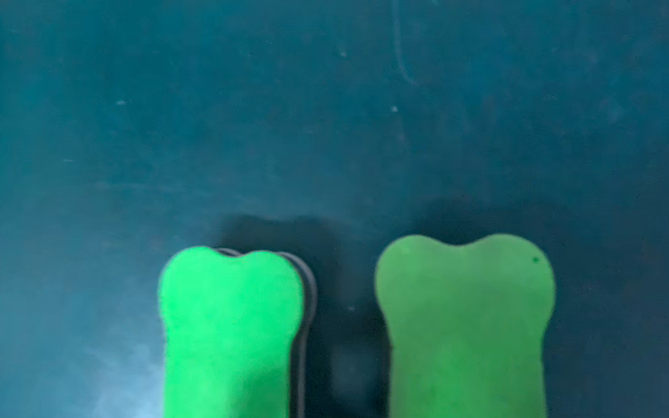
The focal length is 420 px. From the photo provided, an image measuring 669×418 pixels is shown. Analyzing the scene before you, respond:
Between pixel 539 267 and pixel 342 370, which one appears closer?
pixel 539 267

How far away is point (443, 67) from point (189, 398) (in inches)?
4.14

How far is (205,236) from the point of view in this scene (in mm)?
126

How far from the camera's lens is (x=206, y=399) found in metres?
0.092

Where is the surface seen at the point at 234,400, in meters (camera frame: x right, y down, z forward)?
(-0.023, 0.041, 0.092)

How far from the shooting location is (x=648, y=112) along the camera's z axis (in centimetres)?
12.1

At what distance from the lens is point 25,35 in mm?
140

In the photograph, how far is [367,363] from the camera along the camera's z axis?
119 mm

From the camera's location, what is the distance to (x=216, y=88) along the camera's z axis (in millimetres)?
131

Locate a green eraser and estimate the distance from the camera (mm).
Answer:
(226, 348), 94 mm

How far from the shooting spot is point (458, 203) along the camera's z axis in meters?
0.122

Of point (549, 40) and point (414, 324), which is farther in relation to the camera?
point (549, 40)

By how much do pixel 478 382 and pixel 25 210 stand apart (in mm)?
150

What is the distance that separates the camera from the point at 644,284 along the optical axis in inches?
4.60

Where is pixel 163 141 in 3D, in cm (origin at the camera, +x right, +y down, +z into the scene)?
(-5.7, -2.1, 13.1)

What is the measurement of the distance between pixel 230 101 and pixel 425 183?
6.3 cm

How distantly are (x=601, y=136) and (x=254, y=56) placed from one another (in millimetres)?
95
